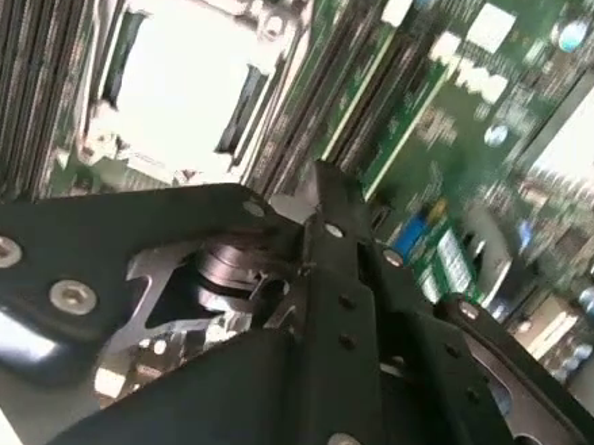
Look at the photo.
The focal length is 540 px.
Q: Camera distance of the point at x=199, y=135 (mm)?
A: Around 216mm.
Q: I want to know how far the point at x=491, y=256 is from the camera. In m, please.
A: It's 0.181m away.
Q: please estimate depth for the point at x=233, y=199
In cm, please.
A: I'd estimate 12.4cm.
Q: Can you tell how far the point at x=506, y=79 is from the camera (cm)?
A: I'd estimate 20.6cm.
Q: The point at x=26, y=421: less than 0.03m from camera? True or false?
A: False
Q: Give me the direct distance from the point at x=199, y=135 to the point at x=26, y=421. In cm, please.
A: Looks like 16.1cm.
